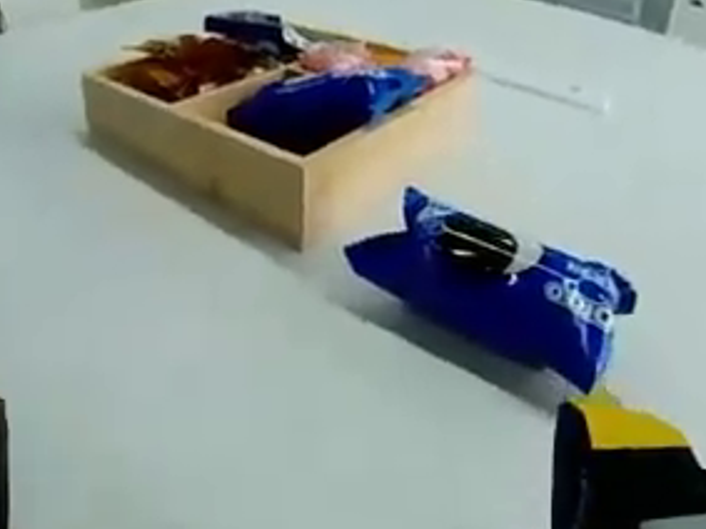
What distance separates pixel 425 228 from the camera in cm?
20.3

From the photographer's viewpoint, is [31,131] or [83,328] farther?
[31,131]

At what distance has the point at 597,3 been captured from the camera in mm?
1063

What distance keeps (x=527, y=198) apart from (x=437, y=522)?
210 millimetres

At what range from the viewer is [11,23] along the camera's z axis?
5.175ft

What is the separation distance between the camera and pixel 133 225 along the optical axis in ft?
0.836

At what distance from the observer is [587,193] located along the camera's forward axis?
1.029ft

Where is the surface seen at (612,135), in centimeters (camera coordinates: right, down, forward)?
(22.0, -9.7, 39.3)

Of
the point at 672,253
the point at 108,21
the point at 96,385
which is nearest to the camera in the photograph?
the point at 96,385

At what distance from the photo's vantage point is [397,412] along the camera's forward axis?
0.183m

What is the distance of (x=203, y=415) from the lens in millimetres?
173

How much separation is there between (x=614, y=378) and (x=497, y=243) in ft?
0.258

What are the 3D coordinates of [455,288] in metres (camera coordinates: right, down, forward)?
(0.038, 0.010, 0.194)

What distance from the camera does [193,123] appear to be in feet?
0.839

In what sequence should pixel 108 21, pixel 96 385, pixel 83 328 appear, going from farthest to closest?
pixel 108 21
pixel 83 328
pixel 96 385

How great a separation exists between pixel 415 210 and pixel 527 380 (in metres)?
0.084

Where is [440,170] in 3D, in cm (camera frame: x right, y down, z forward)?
(5.6, -5.8, 32.5)

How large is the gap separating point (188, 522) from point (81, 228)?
0.571ft

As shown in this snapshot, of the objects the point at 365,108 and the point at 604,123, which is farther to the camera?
the point at 604,123

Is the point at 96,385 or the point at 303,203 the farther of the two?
the point at 303,203

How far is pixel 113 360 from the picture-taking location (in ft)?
0.610

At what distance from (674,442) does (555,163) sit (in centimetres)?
29.1

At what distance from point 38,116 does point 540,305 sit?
15.25 inches
